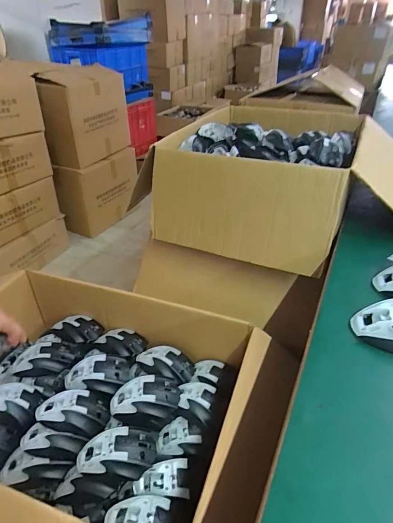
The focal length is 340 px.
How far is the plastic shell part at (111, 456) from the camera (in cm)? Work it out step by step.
Edge pixels: (81, 450), (156, 456)
Actual size ~ 11.6 cm
Apparent size = sqrt((156 - 81)**2 + (456 - 450)**2) = 75 px
Depth = focal length * actual size / apparent size = 340 * 11.6 / 75 = 52.6 cm
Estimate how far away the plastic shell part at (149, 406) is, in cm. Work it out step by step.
Edge pixels: (110, 403), (179, 403)
Actual size ~ 12.1 cm
Apparent size = 179 - 110 = 69 px
Depth = focal length * actual size / apparent size = 340 * 12.1 / 69 = 59.6 cm
